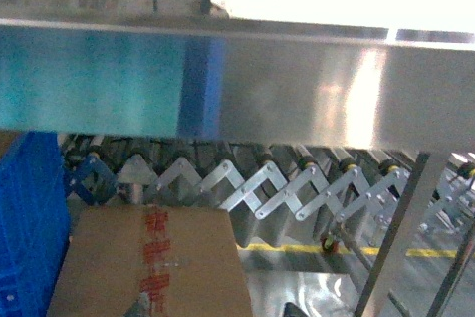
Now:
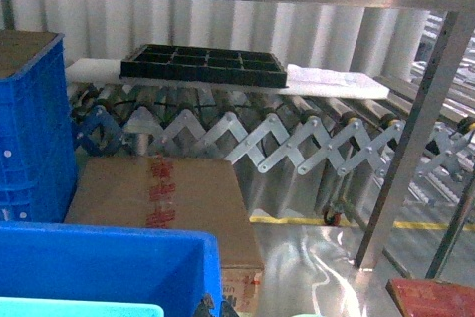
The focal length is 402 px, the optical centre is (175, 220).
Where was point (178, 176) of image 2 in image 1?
[173, 231]
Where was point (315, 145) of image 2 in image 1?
[313, 190]
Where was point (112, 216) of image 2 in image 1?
[104, 281]
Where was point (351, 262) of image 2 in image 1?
[350, 315]
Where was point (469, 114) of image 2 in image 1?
[470, 159]
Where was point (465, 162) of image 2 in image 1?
[466, 207]
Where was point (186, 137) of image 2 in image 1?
[182, 183]
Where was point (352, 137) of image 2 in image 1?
[350, 184]
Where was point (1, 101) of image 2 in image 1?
out of view
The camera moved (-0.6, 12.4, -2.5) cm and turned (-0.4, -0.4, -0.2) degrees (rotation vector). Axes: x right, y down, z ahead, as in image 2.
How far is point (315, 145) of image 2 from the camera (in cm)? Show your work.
Same point in image 1: (313, 190)
Lens distortion: small
Without the rotation = (313, 190) rotated by (0.4, 0.4, 0.2) degrees = (316, 188)
Parallax in y = 188 - 145 = 43 px
Pixels from centre = 188 - 220 = -32 px
Depth = (focal length · move down - pixels from centre · move ahead) / parallax = (402 · 12.4 - (-32) · (-2.5)) / 43 = (4984.8 - 80) / 43 = 4904.8 / 43 = 114.1 cm
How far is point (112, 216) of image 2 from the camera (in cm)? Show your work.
Same point in image 1: (104, 281)
Lens distortion: small
Without the rotation = (104, 281) rotated by (0.4, 0.4, 0.2) degrees = (107, 278)
Parallax in y = 278 - 216 = 62 px
Pixels from centre = 278 - 220 = 58 px
Depth = (focal length · move down - pixels from centre · move ahead) / parallax = (402 · 12.4 - 58 · (-2.5)) / 62 = (4984.8 - (-145)) / 62 = 5129.8 / 62 = 82.7 cm
